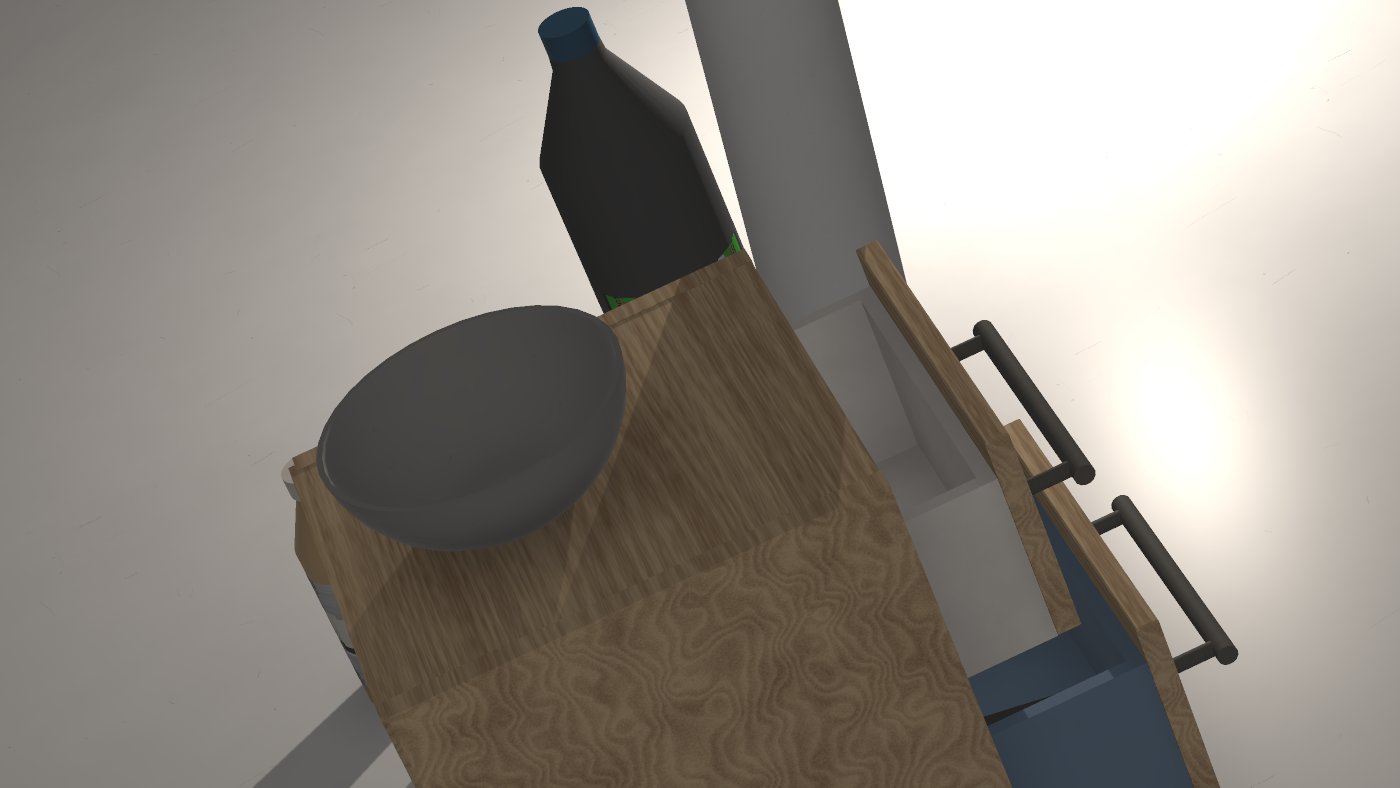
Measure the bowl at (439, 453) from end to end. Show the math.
Real span ~ 15.0 cm
Edge pixels: (340, 503), (623, 361)
Span in the image = sqrt((623 - 340)**2 + (503 - 361)**2) = 317 px
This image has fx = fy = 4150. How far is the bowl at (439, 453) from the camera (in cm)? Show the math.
Depth = focal length * real span / span in the image = 4150 * 15.0 / 317 = 196.4 cm
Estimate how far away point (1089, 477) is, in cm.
194.8
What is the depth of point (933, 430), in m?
2.006
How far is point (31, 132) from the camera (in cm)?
310.6
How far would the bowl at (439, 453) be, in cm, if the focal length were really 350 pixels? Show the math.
Depth = focal length * real span / span in the image = 350 * 15.0 / 317 = 16.6 cm
